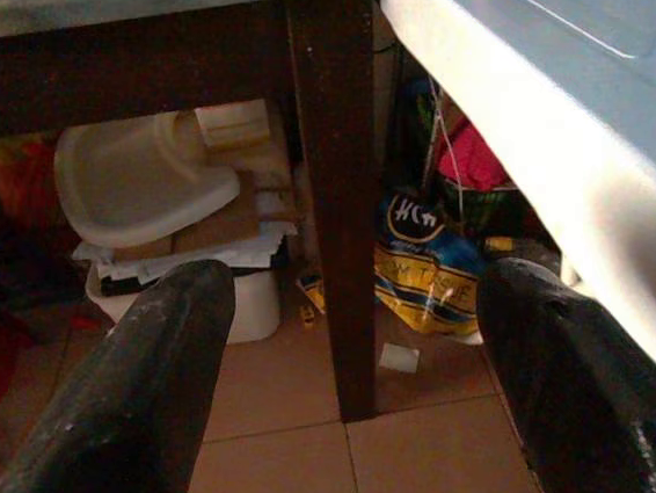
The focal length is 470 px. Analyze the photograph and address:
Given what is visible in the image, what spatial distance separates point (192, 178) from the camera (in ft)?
2.764

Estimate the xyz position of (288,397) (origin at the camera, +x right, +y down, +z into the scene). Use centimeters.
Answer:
(-7.5, 28.3, 86.4)

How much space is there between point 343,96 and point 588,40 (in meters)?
0.221

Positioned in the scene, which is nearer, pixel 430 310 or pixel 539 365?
pixel 539 365

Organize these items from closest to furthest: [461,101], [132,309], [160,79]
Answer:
[132,309]
[461,101]
[160,79]

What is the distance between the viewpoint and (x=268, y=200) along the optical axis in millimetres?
871

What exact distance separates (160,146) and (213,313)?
908mm

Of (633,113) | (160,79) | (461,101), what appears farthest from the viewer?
(160,79)

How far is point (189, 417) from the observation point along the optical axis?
0.073m

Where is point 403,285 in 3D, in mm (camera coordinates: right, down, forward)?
(139, 73, 857)

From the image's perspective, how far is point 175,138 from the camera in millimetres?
939

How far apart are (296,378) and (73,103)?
65.2cm

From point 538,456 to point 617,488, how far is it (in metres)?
0.017

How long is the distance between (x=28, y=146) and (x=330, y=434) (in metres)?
0.774

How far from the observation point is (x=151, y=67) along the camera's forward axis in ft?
1.162

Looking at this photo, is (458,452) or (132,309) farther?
(458,452)

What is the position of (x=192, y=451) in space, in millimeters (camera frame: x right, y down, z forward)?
(-22, 33, 74)

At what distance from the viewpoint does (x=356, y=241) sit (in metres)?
0.507

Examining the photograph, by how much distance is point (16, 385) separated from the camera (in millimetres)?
904

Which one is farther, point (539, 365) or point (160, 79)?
point (160, 79)

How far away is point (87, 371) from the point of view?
0.063 meters

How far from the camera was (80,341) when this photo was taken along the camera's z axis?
3.185 feet

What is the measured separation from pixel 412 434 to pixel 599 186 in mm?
752
